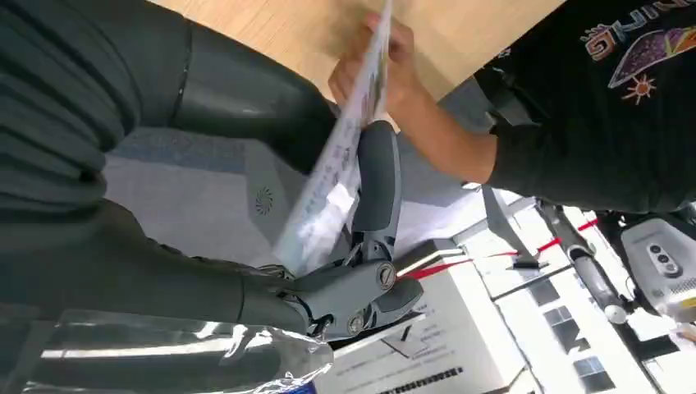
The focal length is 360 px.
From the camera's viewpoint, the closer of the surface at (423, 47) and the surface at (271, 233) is the surface at (423, 47).
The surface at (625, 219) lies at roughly 1.53 meters from the camera.
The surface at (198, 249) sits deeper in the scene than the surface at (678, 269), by 1.20 meters.
